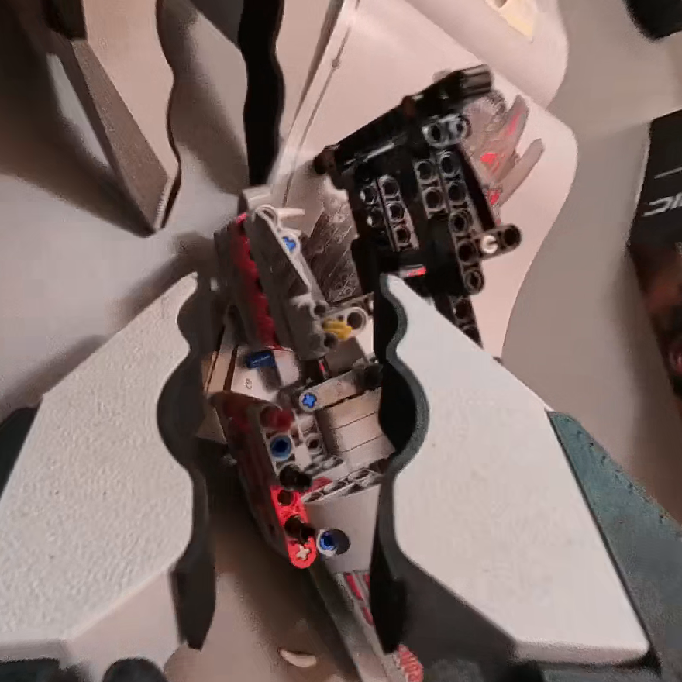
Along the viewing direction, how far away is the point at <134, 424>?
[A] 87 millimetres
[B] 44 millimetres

A

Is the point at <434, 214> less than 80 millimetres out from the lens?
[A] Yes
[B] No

B

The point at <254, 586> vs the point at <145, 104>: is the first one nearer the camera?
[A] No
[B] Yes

A

